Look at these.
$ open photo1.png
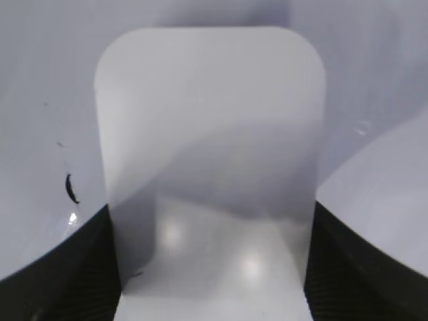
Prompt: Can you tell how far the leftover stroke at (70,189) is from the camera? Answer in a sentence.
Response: It's about 14.0cm away.

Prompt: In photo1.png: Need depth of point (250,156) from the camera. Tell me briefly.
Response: About 9.5cm.

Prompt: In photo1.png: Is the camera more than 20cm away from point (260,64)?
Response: no

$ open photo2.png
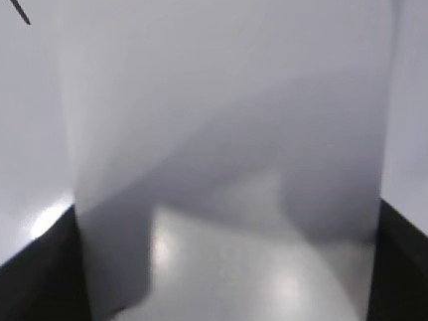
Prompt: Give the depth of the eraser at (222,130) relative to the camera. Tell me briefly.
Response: 9.8cm from the camera.

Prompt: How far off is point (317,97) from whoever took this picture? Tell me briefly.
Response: Maybe 9.6cm.

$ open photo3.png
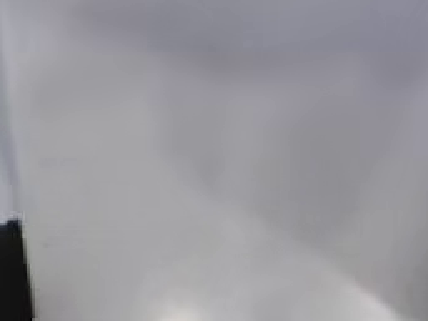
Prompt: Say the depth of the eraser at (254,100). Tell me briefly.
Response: Roughly 10.5cm from the viewpoint.

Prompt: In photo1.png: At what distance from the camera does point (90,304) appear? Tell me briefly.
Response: Around 8.1cm.

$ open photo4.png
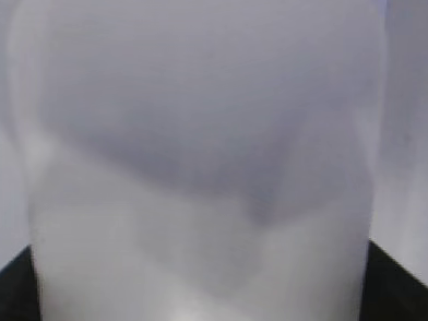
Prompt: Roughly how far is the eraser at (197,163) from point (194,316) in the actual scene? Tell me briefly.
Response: Approximately 3.0cm.

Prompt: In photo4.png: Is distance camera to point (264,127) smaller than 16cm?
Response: yes

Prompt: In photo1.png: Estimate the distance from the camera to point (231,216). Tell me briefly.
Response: Looks like 10.0cm.

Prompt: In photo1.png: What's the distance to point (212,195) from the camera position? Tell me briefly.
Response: Somewhere near 9.8cm.

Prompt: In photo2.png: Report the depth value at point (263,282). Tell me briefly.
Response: 10.9cm.

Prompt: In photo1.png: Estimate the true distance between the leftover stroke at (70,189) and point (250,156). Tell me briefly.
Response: About 8.6cm.

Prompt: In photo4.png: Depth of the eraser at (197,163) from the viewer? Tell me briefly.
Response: About 9.0cm from the camera.

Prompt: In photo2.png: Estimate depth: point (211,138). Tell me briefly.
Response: 9.8cm.

